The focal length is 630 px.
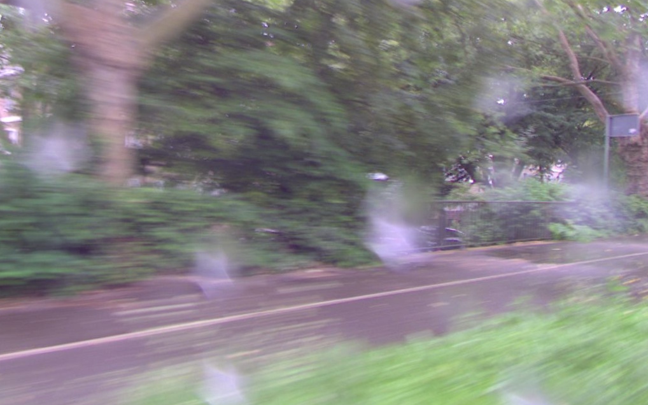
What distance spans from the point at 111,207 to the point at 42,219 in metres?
0.95

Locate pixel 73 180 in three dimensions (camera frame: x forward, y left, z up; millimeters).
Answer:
(7234, 3007, 253)

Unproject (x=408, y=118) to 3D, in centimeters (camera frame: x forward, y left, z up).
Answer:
(1251, -156, 155)

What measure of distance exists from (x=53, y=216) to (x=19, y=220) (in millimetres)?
361

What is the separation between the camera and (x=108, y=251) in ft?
22.9

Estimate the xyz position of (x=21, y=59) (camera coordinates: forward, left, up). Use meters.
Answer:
(8.61, 4.40, 2.01)

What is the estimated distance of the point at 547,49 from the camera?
38.4 m

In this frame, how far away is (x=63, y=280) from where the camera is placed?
6.42 metres

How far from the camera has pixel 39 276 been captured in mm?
6322

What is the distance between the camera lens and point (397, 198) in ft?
38.7

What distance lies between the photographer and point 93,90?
24.0 feet

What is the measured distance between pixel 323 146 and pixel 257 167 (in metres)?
1.10

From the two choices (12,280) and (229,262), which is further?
(229,262)

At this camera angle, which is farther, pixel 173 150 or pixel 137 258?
pixel 173 150

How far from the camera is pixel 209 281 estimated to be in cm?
755

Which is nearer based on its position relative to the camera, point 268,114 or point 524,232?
point 268,114

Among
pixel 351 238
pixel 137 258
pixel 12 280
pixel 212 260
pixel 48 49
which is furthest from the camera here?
pixel 351 238

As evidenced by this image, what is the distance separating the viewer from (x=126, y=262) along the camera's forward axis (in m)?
7.06

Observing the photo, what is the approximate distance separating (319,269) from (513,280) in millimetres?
2665

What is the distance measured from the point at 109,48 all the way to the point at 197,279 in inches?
114

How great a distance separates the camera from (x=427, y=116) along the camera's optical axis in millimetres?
11514

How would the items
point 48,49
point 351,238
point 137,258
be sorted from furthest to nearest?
point 351,238 → point 48,49 → point 137,258

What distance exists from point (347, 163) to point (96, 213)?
4.33 m
